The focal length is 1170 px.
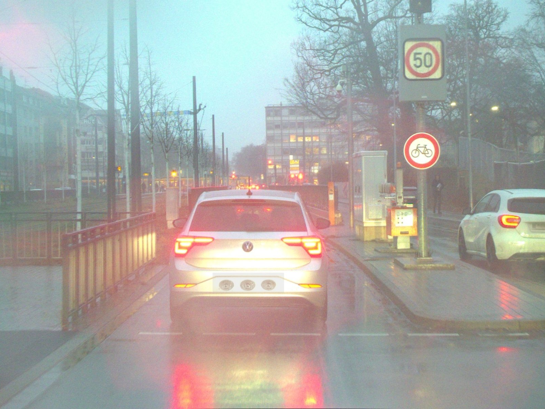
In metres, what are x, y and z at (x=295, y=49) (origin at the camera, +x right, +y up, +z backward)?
(0.38, 2.50, -18.97)

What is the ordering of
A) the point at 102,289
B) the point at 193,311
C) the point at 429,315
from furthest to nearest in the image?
the point at 102,289
the point at 429,315
the point at 193,311

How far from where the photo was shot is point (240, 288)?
1159 centimetres

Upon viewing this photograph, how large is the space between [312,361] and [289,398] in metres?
0.43

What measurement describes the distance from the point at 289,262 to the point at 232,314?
2.50 feet

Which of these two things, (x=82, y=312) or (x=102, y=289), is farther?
(x=102, y=289)

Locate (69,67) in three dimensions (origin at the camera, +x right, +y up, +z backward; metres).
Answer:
(-4.23, 2.83, -24.31)

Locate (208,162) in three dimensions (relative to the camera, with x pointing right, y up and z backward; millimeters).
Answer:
(-638, 416, -11594)

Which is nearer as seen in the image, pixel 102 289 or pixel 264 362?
pixel 264 362

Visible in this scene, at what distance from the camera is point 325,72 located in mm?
19025

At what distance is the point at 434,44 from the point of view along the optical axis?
1883cm

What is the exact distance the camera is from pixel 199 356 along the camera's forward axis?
37.9 feet

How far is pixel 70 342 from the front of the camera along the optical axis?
11.1 metres

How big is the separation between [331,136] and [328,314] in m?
7.84

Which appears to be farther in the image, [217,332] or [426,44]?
[426,44]

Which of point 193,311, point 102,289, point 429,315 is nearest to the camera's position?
point 193,311

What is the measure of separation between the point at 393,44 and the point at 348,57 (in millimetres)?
756

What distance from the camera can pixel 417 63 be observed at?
18.9 m

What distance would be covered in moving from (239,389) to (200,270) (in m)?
1.23

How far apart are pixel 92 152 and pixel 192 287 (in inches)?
522

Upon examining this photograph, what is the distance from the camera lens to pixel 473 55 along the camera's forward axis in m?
18.8

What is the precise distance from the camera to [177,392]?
11493 millimetres

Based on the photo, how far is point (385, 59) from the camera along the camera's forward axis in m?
19.0
